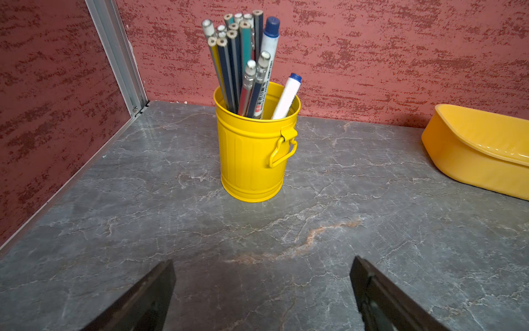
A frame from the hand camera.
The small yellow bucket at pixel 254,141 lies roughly 4 inches from the fingertips.
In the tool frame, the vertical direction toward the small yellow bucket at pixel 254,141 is up.
